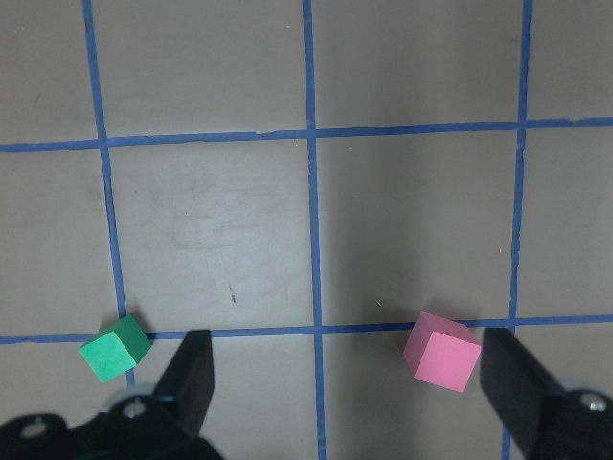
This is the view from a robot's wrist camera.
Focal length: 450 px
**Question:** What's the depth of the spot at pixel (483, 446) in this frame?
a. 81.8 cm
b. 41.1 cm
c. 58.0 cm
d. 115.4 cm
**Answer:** c

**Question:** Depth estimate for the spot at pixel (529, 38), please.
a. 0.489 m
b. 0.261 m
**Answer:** a

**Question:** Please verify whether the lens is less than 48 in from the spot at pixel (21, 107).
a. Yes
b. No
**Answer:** a

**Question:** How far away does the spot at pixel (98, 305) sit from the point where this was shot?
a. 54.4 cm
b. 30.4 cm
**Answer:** a

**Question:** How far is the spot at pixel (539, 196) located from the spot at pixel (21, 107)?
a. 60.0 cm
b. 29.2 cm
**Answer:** a

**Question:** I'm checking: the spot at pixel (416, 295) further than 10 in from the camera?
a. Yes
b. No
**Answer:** a

